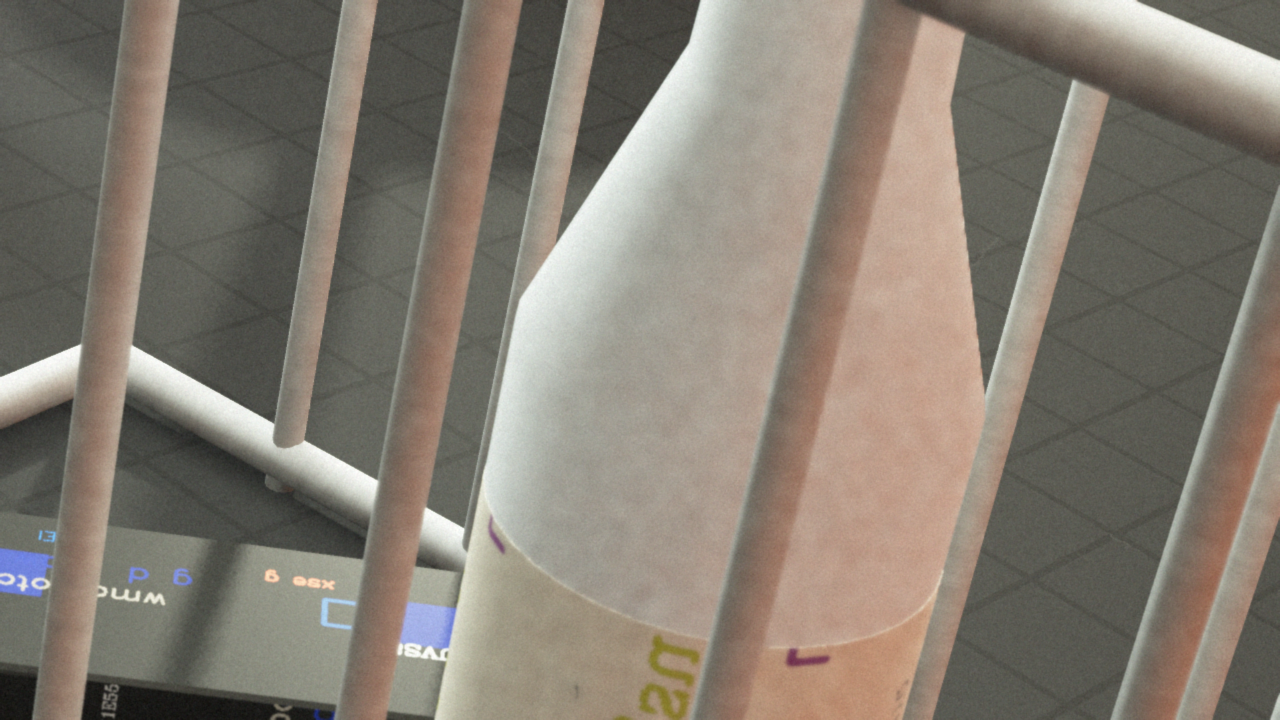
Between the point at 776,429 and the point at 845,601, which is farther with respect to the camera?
the point at 845,601

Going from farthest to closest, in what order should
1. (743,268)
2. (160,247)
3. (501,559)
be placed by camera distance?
(160,247)
(501,559)
(743,268)

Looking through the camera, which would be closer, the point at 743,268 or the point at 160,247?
the point at 743,268

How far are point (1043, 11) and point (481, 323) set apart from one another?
0.403m

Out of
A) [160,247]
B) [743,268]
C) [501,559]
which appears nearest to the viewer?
[743,268]

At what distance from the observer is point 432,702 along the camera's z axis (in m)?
0.509

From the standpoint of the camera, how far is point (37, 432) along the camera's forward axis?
2.065ft

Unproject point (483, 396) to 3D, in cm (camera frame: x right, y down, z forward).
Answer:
(-3.2, 0.7, 67.6)

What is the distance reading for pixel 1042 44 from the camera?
30.9cm

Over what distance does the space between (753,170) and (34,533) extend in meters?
0.191

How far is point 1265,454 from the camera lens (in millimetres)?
503

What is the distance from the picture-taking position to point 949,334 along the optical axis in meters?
0.395

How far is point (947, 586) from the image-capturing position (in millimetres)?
544

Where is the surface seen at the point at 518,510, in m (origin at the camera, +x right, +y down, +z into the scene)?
(-0.015, 0.019, 0.404)

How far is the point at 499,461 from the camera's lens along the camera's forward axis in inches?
16.12

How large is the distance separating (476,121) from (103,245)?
0.060 metres

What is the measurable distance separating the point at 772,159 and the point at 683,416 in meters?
0.032

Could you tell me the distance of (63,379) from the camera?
24.87 inches

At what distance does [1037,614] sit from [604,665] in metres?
0.255

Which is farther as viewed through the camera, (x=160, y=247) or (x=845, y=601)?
(x=160, y=247)

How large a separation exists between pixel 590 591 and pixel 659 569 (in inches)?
0.41

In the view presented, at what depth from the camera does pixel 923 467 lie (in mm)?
394

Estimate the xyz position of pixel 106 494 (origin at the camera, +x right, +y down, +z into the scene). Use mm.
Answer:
(-66, 17, 408)
